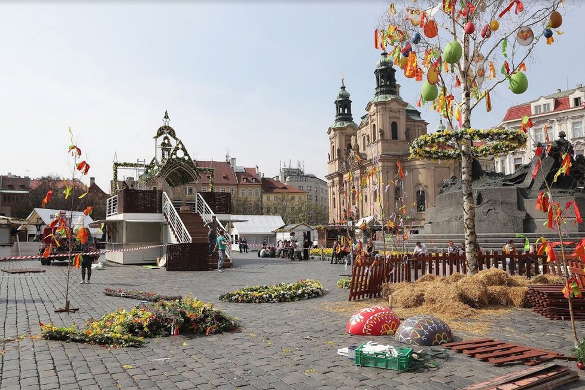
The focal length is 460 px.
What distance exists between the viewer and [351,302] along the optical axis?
11383 millimetres

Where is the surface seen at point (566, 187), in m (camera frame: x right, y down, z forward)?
(13.13, -0.34, 22.02)

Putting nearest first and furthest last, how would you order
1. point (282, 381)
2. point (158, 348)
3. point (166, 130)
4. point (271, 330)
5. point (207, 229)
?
point (282, 381)
point (158, 348)
point (271, 330)
point (207, 229)
point (166, 130)

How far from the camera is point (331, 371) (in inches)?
230

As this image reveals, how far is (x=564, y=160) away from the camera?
7066mm

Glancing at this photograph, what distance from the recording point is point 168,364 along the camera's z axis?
618 centimetres

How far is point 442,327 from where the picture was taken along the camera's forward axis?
7254mm

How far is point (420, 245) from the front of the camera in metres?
21.4

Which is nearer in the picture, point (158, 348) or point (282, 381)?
point (282, 381)

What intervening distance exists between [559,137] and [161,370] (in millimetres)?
22974

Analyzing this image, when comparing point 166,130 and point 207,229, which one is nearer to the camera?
point 207,229

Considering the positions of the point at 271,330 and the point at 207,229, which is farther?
the point at 207,229

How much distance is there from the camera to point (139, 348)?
7.03 metres

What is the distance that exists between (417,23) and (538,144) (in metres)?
4.60

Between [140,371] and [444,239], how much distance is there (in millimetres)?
21020

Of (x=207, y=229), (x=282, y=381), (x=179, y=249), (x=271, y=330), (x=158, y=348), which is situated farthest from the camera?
(x=207, y=229)

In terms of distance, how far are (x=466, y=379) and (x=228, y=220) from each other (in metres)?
23.9

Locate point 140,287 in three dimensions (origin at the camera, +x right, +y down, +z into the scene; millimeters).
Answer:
(-4979, 3032, 15008)

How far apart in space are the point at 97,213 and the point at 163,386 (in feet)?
244

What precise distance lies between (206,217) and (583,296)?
21118mm

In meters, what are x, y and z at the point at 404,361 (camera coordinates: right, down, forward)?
(1.41, 2.11, 5.81)

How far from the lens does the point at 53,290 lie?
561 inches

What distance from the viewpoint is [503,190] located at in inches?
891
